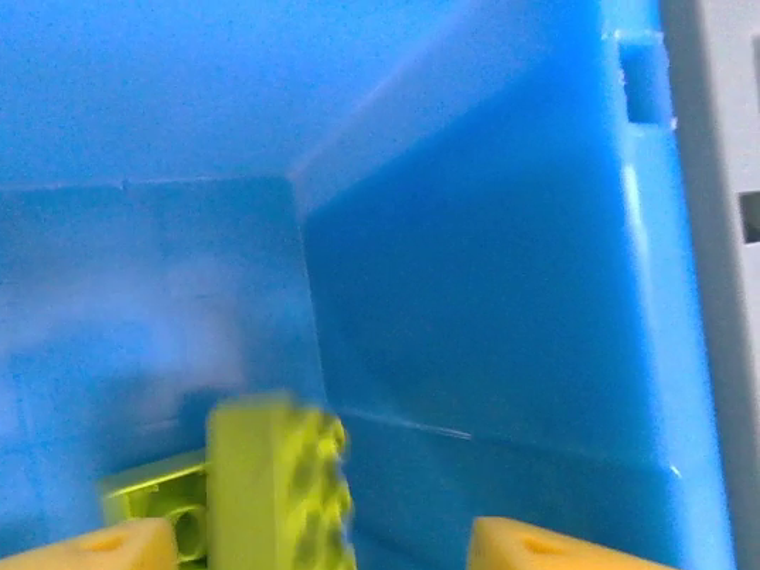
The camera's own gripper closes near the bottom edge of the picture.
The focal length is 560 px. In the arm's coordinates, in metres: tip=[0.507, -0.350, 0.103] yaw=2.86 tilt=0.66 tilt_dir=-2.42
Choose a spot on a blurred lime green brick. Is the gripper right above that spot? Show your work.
Blurred lime green brick: pixel (278, 535)
Spot straight below the gripper: (274, 518)
Error right in the image: about 0.000 m
Error up in the image: about -0.004 m
Image right, in the arm's axes = (cos(yaw), sin(yaw)) = (cos(2.86), sin(2.86)) = (-0.961, 0.278)
Image up, in the arm's axes = (-sin(yaw), cos(yaw)) = (-0.278, -0.961)
Move = error right * image right + error up * image up = 0.000 * (-0.961, 0.278) + (-0.004) * (-0.278, -0.961) = (0.001, 0.004) m
New position = tip + move = (0.507, -0.350) + (0.001, 0.004) = (0.508, -0.346) m
Distance to move = sqrt(0.001^2 + 0.004^2) = 0.004 m
Lined up (within 0.02 m)? 0.004 < 0.02, so yes
